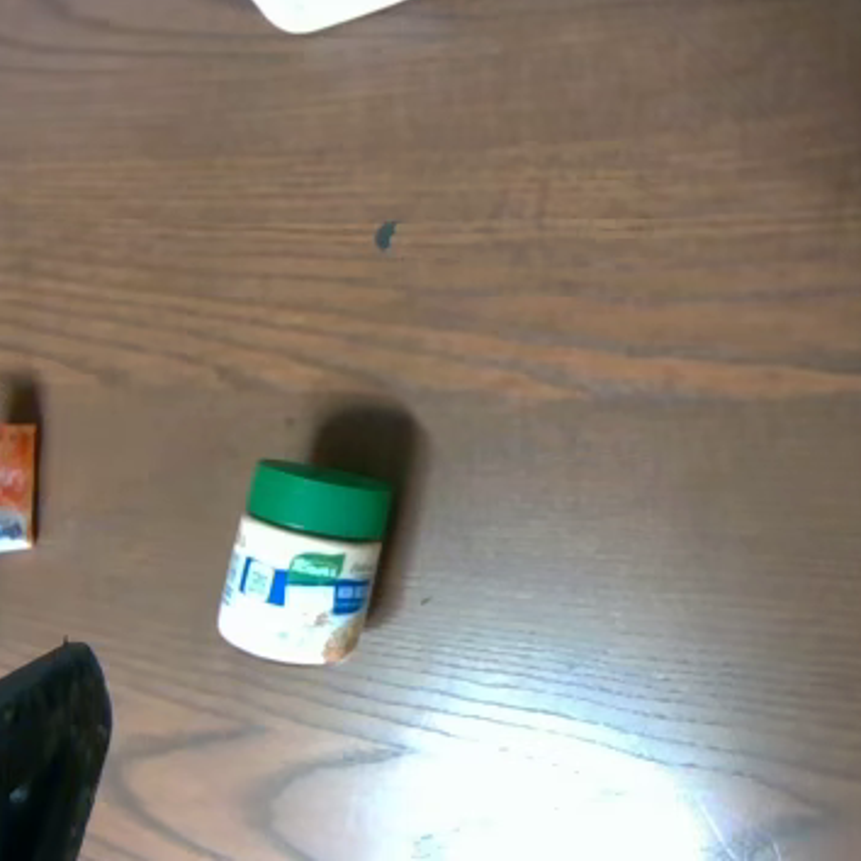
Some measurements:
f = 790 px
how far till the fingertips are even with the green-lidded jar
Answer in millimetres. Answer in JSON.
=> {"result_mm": 228}
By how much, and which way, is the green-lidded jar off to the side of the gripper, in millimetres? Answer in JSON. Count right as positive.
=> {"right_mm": -78}
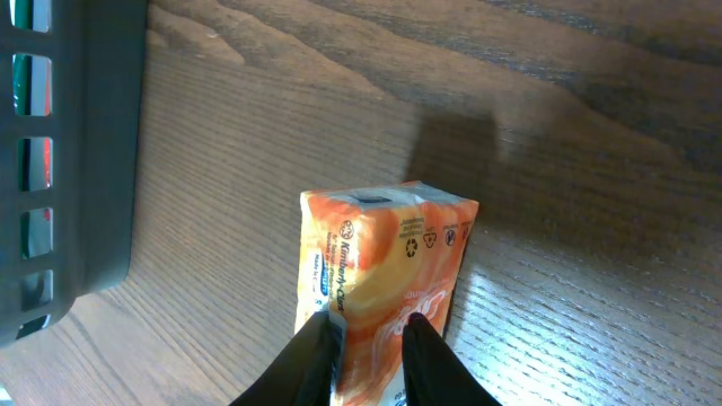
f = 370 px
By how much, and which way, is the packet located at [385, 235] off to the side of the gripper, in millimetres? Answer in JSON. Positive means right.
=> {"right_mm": 6}
